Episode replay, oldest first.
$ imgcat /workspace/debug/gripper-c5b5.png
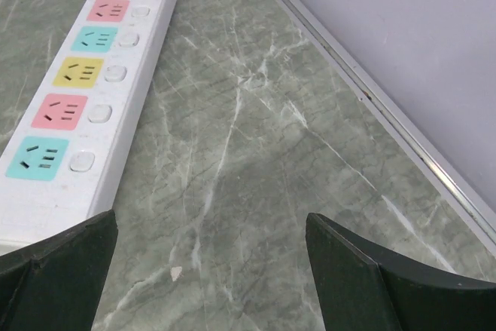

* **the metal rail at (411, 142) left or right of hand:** Right.
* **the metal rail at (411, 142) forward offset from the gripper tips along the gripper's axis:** 10.9 cm.
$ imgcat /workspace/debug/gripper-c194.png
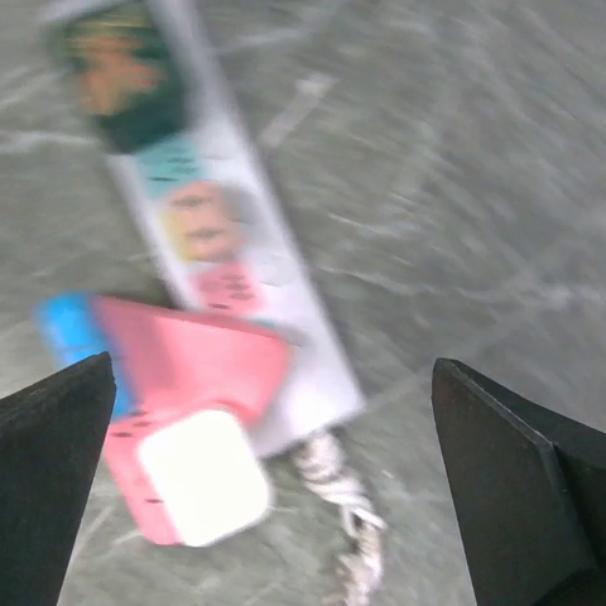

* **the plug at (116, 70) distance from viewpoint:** 26.9 cm.
